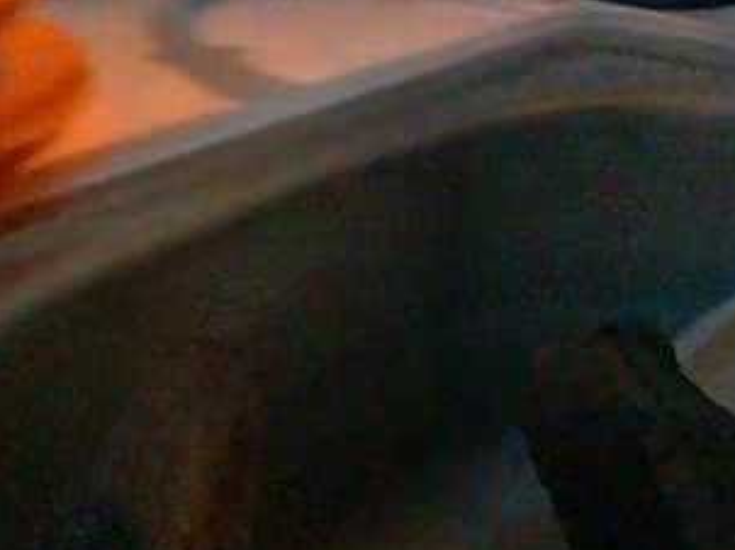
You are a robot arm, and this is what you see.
Could you work out the distance between the spot at pixel (651, 307) and the spot at pixel (205, 161)?
A. 0.185 metres
B. 0.291 metres

A

Could you work out the distance between the spot at pixel (431, 453) and the spot at pixel (334, 115)?
A. 0.018 metres
B. 0.136 metres
C. 0.069 metres
D. 0.035 metres

B

Could you work out the distance between the spot at pixel (293, 20) and the spot at pixel (176, 222)?
A. 0.342 metres
B. 0.145 metres
C. 0.526 metres
D. 0.223 metres

D

Taking the spot at pixel (205, 161) as the reference, how far behind it is the spot at pixel (651, 307) in depth?
A. 0.055 metres
B. 0.115 metres
C. 0.079 metres

C

which is deeper the spot at pixel (176, 222) or the spot at pixel (156, 108)
A. the spot at pixel (156, 108)
B. the spot at pixel (176, 222)

A

